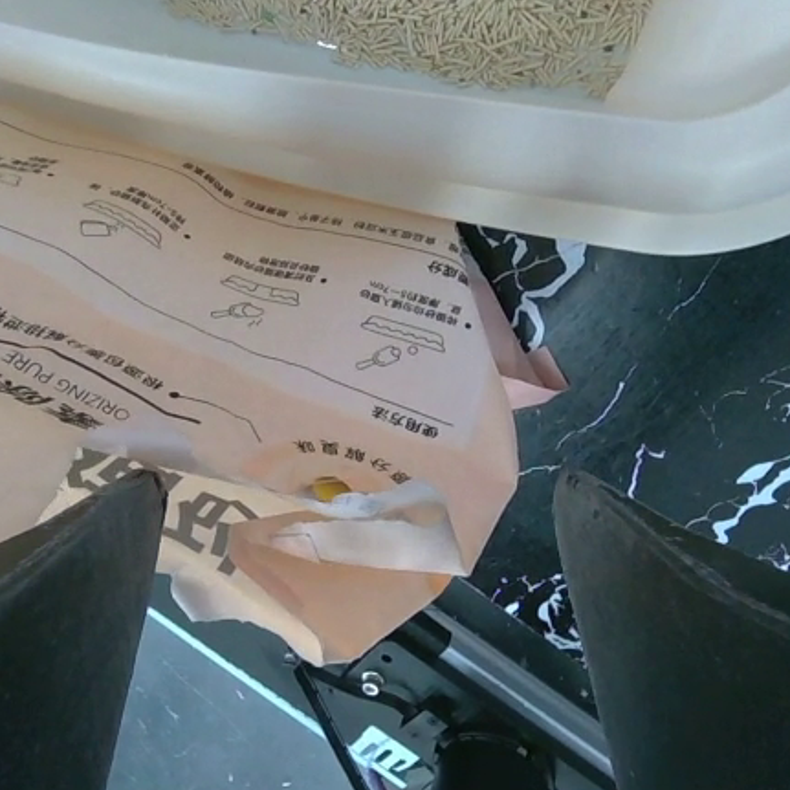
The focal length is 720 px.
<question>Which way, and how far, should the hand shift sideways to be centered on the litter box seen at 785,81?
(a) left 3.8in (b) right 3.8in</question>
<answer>(b) right 3.8in</answer>
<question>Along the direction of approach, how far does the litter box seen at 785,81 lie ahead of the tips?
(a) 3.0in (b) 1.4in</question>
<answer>(a) 3.0in</answer>
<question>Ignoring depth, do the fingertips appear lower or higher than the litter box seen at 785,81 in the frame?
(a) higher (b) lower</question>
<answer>(b) lower</answer>
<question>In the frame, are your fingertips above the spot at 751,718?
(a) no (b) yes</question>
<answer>(b) yes</answer>
